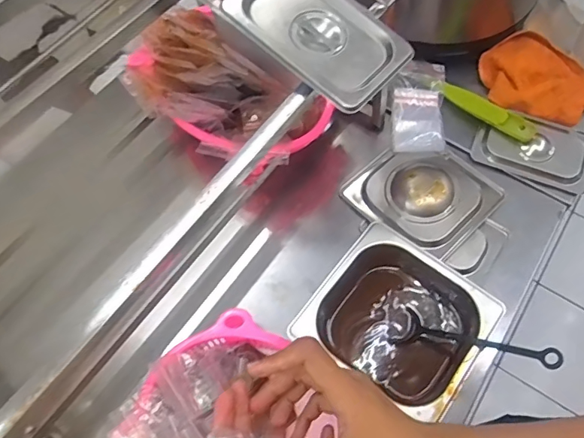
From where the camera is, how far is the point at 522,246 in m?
0.60

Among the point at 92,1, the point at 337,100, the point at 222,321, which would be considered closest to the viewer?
the point at 337,100

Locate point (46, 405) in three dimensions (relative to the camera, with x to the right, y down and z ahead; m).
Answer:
(-0.241, 0.188, 0.537)

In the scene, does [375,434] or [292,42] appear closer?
[375,434]

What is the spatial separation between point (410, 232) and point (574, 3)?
51.9cm

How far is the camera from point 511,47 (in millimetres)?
719

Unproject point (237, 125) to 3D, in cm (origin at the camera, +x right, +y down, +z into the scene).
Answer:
(-6.4, -11.7, 60.8)

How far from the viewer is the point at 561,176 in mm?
620

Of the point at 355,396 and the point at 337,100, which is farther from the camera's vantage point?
the point at 337,100

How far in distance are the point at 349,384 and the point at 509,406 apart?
1.11 metres

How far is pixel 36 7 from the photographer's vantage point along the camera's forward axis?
202.2 centimetres

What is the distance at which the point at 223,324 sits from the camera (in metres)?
0.57

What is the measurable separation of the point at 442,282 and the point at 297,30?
30.6 centimetres

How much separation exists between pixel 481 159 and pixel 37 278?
2.227 ft

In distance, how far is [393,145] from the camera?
2.314ft

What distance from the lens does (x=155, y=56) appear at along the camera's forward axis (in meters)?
0.66

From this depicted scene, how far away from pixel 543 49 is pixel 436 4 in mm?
186

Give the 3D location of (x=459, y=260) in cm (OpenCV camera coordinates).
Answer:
(22.4, 5.5, 60.1)

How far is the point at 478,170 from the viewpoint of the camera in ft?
2.09

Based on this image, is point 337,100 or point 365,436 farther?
point 337,100

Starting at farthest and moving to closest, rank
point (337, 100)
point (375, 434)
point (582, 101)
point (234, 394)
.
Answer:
1. point (582, 101)
2. point (337, 100)
3. point (234, 394)
4. point (375, 434)

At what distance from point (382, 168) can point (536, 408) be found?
0.96m

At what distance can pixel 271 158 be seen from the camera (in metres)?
0.59
